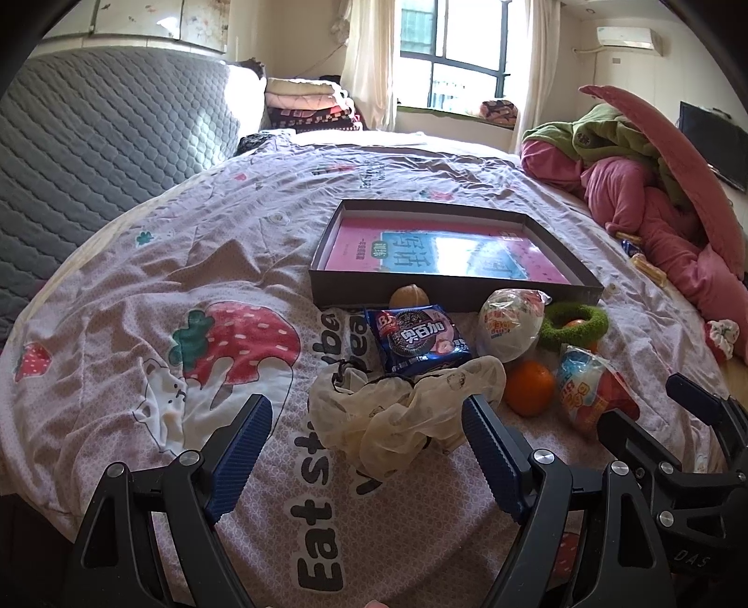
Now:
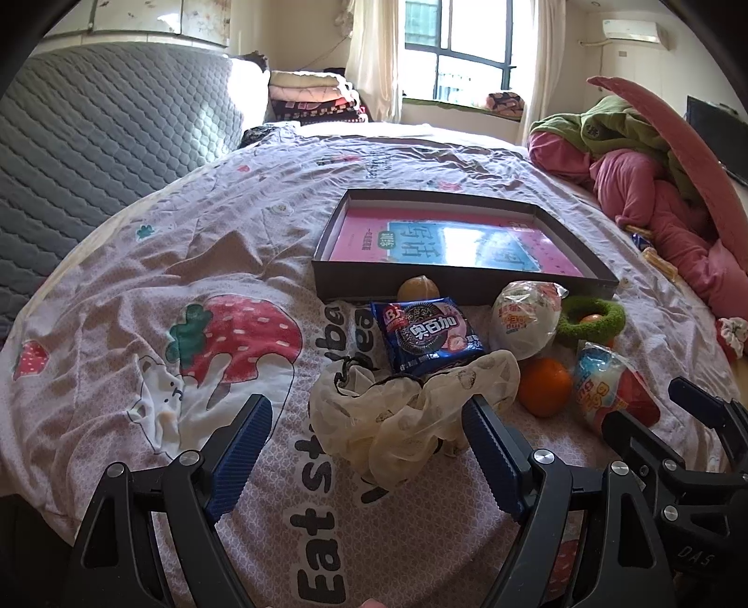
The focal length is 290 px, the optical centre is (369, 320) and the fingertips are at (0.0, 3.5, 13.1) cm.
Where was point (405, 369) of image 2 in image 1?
[396, 370]
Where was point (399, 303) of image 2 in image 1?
[391, 310]
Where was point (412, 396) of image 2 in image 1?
[402, 395]
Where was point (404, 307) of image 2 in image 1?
[395, 314]
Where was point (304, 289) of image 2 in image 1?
[301, 297]
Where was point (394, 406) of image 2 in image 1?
[385, 402]
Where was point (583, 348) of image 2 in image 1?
[566, 351]
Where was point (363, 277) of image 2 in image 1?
[357, 285]
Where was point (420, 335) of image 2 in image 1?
[410, 339]
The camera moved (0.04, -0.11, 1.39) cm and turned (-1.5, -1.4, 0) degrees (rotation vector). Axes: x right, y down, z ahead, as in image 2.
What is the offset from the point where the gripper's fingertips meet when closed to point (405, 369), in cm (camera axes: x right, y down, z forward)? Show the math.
Match in image 1: (396, 370)
Lens distortion: small
Corrected for the turn = (396, 370) rotated by (1.5, 1.4, 0) degrees = (403, 362)
Parallax in y = 362 − 369 = -7 px, too small to triangulate
Depth ≈ 16.3 cm
Right of the camera = (x − centre x) × depth / focal length = (405 − 369) × 16.3 / 290 = 2.0 cm
Down from the camera = (y − centre y) × depth / focal length = (369 − 320) × 16.3 / 290 = 2.8 cm
From the fingertips = (right, down, depth) − fingertips = (2.0, 2.8, 16.3) − (0.0, 3.5, 13.1) = (2.0, -0.7, 3.2) cm
Between the fingers? no
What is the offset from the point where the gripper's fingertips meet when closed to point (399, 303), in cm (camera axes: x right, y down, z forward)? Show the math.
Match in image 1: (391, 310)
Lens distortion: small
Corrected for the turn = (391, 310) rotated by (1.5, 1.4, 0) degrees = (398, 302)
Parallax in x = 398 − 399 = -1 px, too small to triangulate
Depth ≈ 18.8 cm
Right of the camera = (x − centre x) × depth / focal length = (399 − 369) × 18.8 / 290 = 1.9 cm
Down from the camera = (y − centre y) × depth / focal length = (303 − 320) × 18.8 / 290 = -1.1 cm
From the fingertips = (right, down, depth) − fingertips = (1.9, -1.1, 18.8) − (0.0, 3.5, 13.1) = (1.9, -4.6, 5.7) cm
Between the fingers? no
